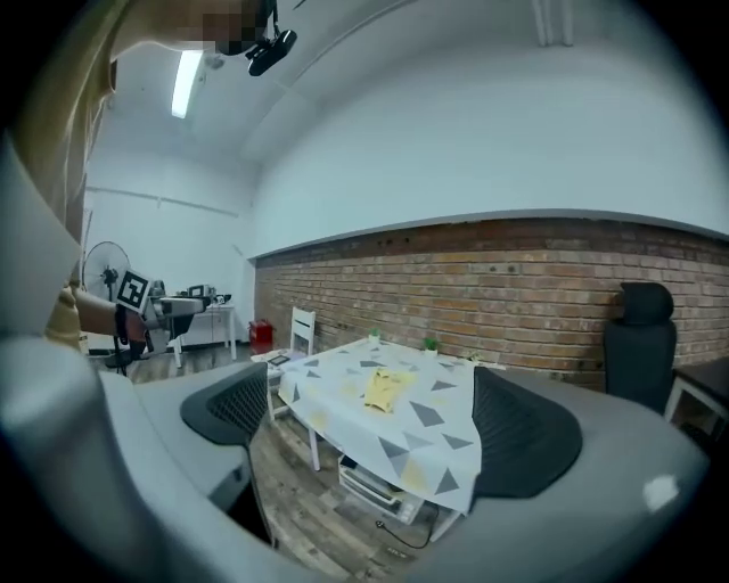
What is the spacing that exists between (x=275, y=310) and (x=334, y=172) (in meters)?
1.69

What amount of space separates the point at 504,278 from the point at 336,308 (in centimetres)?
108.7

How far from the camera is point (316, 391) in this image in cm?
48.1

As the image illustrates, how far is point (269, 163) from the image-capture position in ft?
7.23

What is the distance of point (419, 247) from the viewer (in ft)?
3.00

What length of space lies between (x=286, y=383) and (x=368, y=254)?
34.14 inches

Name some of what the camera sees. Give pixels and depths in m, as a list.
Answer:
- brick wall (513,274): 0.631 m

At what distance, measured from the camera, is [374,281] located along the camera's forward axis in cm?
109.5

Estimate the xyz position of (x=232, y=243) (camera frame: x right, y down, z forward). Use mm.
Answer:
(-2098, -641, 2260)

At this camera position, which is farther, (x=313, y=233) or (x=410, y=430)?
(x=313, y=233)

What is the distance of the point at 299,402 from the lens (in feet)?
1.60

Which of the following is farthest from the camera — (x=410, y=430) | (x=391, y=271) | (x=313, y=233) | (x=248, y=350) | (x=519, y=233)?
(x=248, y=350)

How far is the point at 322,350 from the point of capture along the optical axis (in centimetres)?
137.4

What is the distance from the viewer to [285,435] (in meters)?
0.86

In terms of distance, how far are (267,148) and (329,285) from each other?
2.66 meters

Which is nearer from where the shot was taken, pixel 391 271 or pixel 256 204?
pixel 391 271

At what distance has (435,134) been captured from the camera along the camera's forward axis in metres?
0.71

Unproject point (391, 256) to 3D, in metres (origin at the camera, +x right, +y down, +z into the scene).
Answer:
(0.152, -0.165, 1.026)
